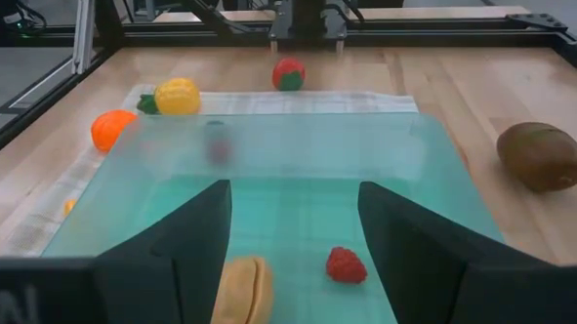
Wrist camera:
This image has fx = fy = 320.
**In a Cartesian frame with y pointing up over the image, would subtracting the y of the brown kiwi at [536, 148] from the y of the small red strawberry at [346, 268] give a negative or positive number?**
Negative.

**If the gripper's shell got scuffed by the brown kiwi, which side, left or right in the camera's view, would the scuff least likely be on?**
Left.

**After spinning the image a full circle, would the brown kiwi lie left or right of centre?**
Right.

**Using the usual image convention with the origin at the top-left corner, which has a smaller row index: the brown kiwi or the small red strawberry at [346, 268]?**
The brown kiwi.

